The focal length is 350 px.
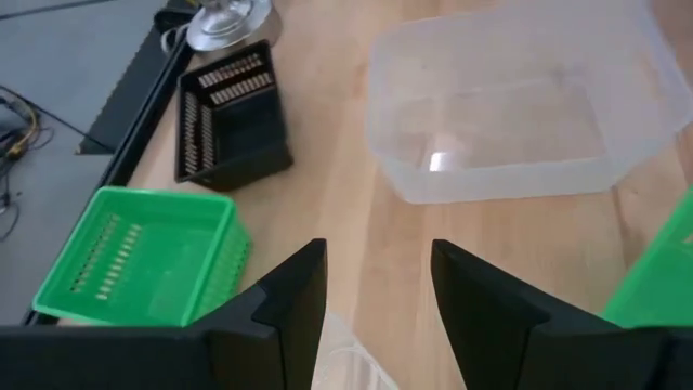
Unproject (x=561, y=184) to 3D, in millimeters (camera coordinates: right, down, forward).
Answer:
(157, -10, 259)

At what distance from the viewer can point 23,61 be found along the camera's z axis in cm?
265.8

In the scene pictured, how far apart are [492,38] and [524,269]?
195mm

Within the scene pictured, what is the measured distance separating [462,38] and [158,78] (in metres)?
0.39

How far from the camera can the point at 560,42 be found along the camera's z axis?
0.30 meters

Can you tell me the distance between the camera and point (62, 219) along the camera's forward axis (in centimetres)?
172.5

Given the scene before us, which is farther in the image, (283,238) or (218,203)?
(283,238)

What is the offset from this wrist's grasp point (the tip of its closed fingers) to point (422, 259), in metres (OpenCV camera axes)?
(0.049, 0.030, 0.172)

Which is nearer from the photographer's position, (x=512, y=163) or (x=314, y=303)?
(x=314, y=303)

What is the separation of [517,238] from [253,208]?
0.789ft

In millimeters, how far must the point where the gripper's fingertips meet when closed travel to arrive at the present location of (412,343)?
173

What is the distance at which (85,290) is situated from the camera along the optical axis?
301mm

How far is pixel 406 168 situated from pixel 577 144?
0.16m

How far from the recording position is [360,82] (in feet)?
1.29

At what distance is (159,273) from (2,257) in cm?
205.5

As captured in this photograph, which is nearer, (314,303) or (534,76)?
(314,303)

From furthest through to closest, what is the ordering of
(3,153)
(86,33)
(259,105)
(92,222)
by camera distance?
(86,33), (3,153), (259,105), (92,222)

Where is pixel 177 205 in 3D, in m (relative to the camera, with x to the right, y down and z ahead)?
(-0.155, 0.006, 0.313)

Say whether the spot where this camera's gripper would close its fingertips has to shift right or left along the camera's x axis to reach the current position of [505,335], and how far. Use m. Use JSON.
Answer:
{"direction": "right", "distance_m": 0.019}

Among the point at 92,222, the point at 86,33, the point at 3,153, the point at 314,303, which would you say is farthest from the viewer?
the point at 86,33

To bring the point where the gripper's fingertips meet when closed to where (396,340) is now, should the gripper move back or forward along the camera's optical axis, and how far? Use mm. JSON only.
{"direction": "forward", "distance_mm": 149}

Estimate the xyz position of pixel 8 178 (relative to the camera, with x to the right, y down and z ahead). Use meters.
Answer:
(-1.992, -0.118, 2.026)

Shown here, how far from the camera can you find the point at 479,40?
30.3 centimetres

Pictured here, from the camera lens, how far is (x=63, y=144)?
6.686 ft

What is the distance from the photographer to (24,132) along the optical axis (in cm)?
219.8

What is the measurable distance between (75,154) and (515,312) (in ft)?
8.16

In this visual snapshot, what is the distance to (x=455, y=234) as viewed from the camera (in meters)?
0.28
